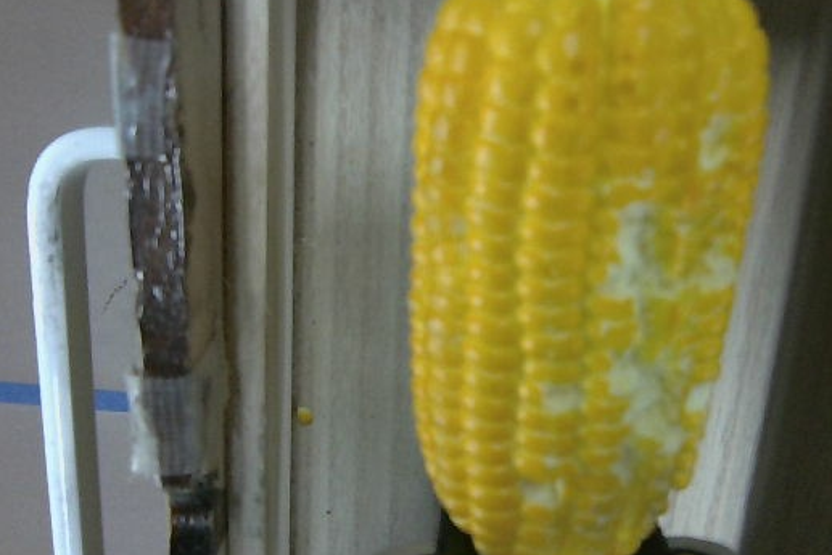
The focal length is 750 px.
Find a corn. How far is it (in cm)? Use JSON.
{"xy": [591, 129], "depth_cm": 9.4}
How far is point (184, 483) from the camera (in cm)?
14.0
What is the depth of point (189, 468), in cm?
13.9
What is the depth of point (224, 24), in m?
0.14
